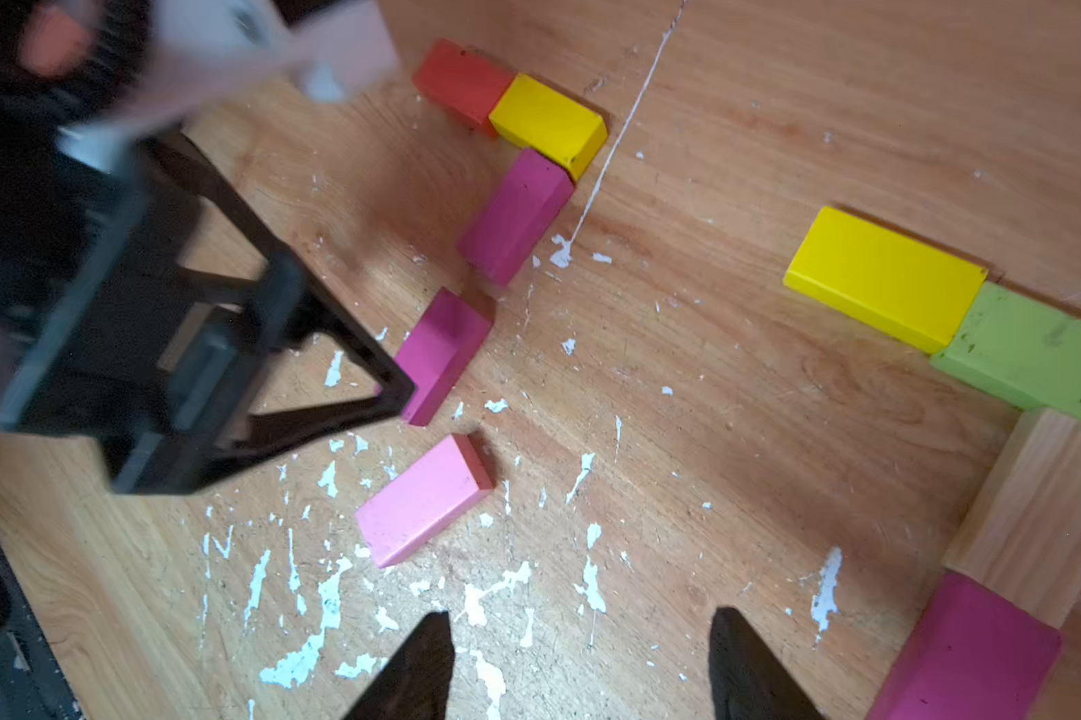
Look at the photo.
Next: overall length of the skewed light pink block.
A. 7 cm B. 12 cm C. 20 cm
A.
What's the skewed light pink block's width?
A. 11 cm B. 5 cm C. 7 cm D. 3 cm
D.
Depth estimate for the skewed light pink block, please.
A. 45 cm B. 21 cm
B.
